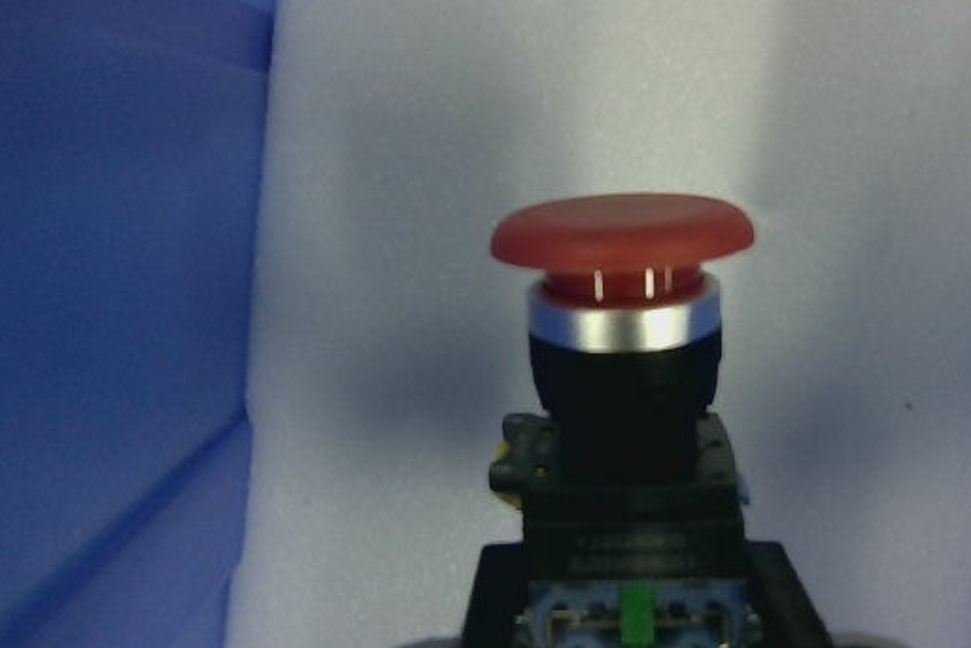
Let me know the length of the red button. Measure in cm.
3.9 cm
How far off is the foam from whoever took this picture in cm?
17.9 cm
